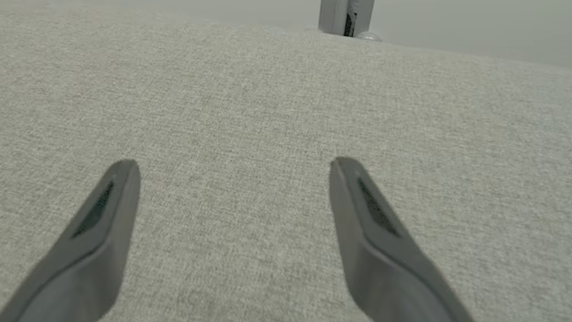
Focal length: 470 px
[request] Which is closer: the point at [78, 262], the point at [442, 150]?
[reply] The point at [78, 262]
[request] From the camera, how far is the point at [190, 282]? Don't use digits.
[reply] Six inches
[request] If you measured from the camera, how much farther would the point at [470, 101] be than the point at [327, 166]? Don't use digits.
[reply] Two inches
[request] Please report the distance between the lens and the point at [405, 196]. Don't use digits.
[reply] Eight inches
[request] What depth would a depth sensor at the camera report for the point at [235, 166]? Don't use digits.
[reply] Eight inches
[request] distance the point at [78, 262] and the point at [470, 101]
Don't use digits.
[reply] Nine inches
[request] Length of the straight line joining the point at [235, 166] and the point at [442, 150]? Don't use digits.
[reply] Four inches
